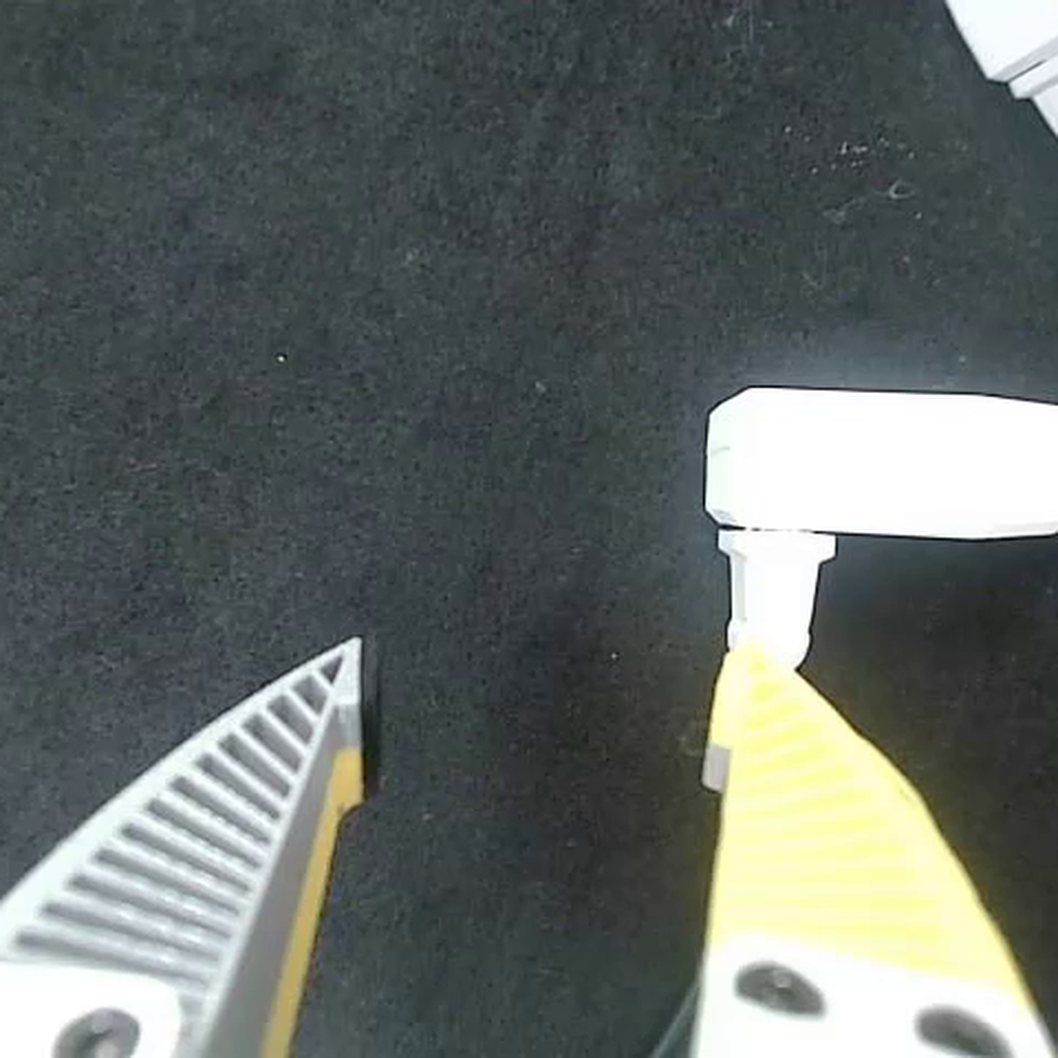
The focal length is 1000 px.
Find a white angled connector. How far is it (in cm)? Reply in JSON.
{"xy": [898, 463], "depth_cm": 14.5}
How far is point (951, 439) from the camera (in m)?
0.14
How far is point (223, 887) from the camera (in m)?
0.09
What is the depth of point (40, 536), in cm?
17.1
